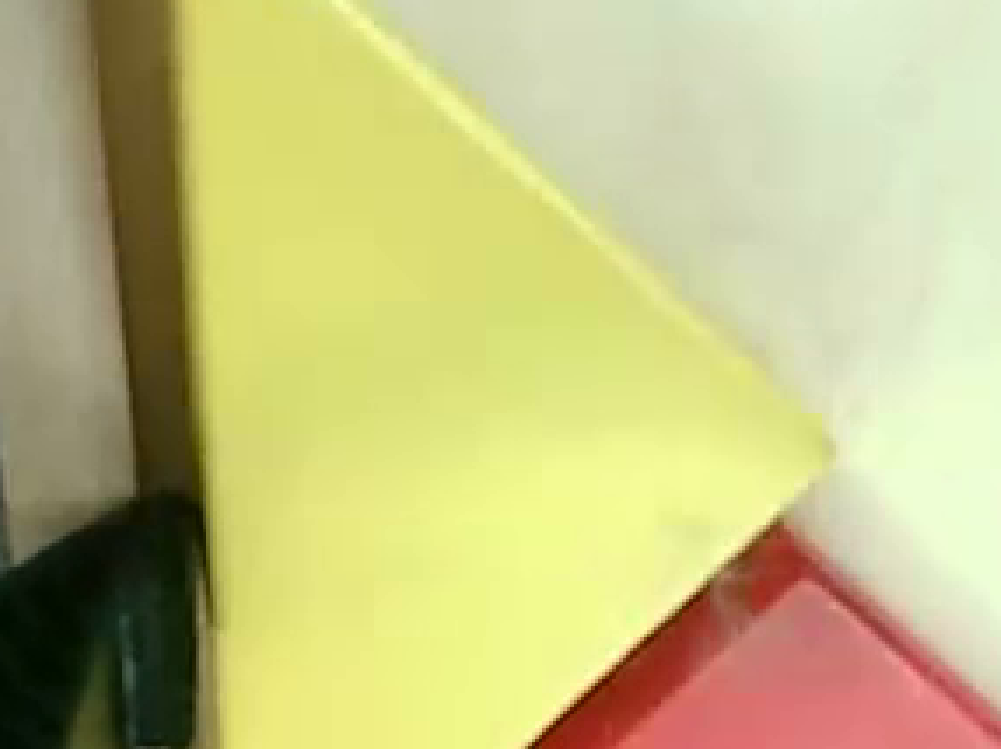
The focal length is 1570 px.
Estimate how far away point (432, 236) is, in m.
0.107
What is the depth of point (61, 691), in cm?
9.9
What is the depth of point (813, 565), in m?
0.124
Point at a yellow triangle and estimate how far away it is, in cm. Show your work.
Location: (484, 453)
Endpoints: (196, 420), (768, 383)
Size in the image = sqrt((768 - 196)**2 + (420 - 383)**2) = 573 px
Actual size ~ 4.2 cm
Distance from the camera = focal length * actual size / size in the image = 1570 * 4.2 / 573 = 11.5 cm
